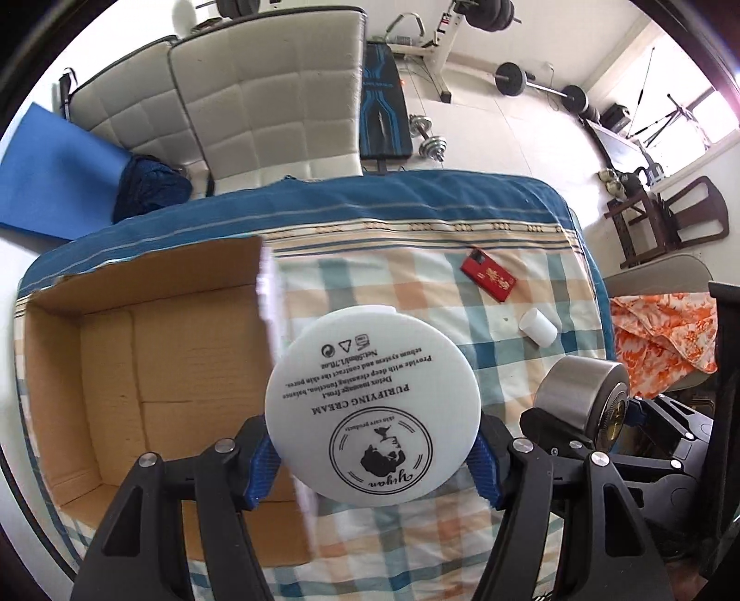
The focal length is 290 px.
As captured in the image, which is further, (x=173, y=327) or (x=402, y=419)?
(x=173, y=327)

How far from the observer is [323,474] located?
0.272 feet

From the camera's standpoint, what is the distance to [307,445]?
0.08 meters

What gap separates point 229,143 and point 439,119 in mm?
1241

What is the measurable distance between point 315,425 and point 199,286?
0.802 ft

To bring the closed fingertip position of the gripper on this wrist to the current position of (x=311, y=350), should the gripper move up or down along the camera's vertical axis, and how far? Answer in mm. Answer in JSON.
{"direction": "up", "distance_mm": 24}

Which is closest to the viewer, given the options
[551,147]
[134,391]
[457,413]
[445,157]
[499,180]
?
[457,413]

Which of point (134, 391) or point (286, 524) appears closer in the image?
point (286, 524)

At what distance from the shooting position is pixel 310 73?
1.357 ft

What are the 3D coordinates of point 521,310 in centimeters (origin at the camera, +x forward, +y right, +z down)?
(32.1, 18.7, -0.4)

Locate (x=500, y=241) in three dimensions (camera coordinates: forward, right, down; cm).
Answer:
(31.6, 15.8, -8.9)

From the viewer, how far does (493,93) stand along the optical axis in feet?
4.68

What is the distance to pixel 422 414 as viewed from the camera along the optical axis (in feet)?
0.27

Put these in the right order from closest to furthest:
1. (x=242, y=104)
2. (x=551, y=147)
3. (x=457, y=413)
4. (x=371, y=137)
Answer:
(x=457, y=413)
(x=242, y=104)
(x=371, y=137)
(x=551, y=147)

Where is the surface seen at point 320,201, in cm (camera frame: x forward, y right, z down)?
(30.0, -5.8, -12.7)

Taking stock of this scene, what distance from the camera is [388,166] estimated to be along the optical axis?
3.710ft

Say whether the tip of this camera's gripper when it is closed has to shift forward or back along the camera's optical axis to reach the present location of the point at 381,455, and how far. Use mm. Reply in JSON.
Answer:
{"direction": "back", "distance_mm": 49}

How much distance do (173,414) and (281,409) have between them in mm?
267

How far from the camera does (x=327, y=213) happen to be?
29.8 centimetres

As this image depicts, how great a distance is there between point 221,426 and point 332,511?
15.1 centimetres

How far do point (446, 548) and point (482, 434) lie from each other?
0.31 m

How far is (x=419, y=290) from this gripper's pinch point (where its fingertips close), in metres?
0.19

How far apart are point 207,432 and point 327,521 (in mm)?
163

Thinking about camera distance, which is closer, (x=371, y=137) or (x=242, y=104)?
(x=242, y=104)

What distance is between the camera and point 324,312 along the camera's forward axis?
11.43 inches

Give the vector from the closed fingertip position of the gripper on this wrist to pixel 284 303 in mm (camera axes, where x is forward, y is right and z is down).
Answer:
(156, -91, -46)

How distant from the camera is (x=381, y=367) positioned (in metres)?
0.08
